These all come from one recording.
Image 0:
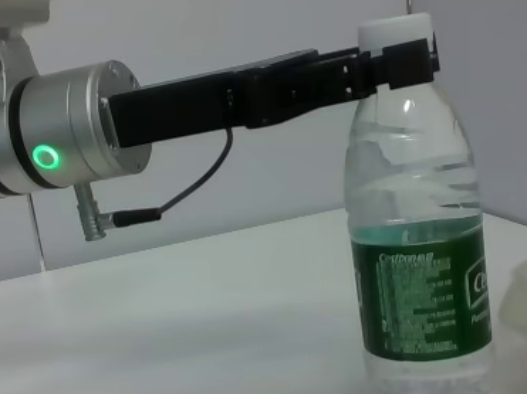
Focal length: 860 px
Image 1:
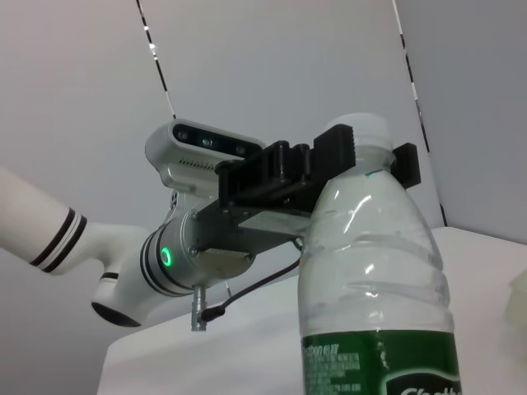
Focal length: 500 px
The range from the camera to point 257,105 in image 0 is 39 centimetres.
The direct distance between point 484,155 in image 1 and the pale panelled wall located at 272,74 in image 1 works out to 35 centimetres.
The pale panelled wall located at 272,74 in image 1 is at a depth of 81 centimetres.
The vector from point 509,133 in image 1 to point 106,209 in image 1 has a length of 59 centimetres.
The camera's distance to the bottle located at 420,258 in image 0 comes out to 39 centimetres.
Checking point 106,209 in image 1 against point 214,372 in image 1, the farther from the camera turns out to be point 106,209 in image 1.
